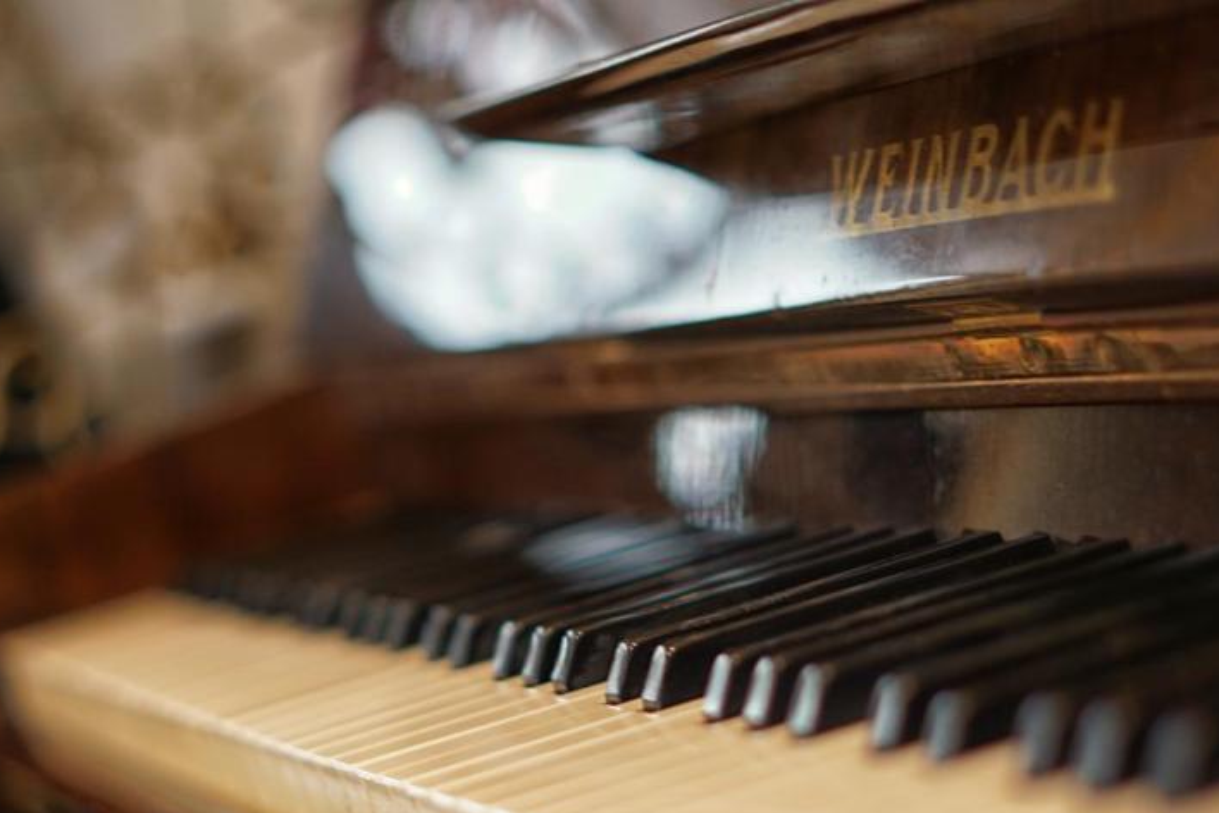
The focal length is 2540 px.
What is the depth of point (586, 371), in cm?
73.5
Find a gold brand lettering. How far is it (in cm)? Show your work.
Position in the image: (980, 171)
Edges: (832, 200), (1116, 143)
Size in pixels = √((1116 - 832)² + (200 - 143)²) = 290 px
Actual size ≈ 6.5 cm
Distance from the camera = focal length × actual size / size in pixels = 2540 × 6.5 / 290 = 56.9 cm
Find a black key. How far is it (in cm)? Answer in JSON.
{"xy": [1123, 651], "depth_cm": 46.9}
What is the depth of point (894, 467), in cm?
62.7
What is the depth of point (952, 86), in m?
0.58
